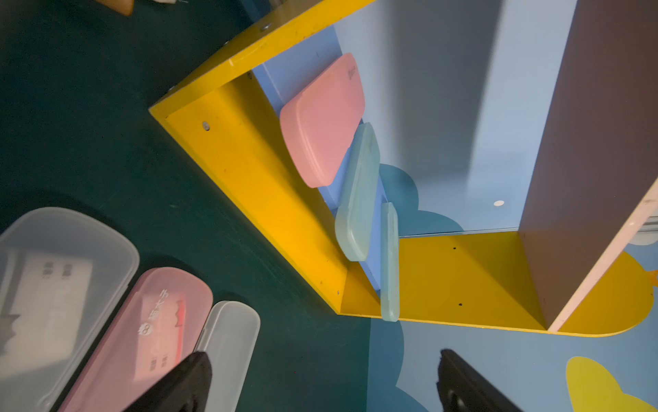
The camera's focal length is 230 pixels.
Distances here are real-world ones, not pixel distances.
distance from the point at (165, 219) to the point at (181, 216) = 17 millimeters
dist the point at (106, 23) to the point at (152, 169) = 120 millimeters
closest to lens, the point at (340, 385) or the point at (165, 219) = the point at (165, 219)
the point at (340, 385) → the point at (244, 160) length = 535 millimeters
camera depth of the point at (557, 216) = 321 millimeters
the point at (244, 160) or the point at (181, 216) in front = the point at (181, 216)
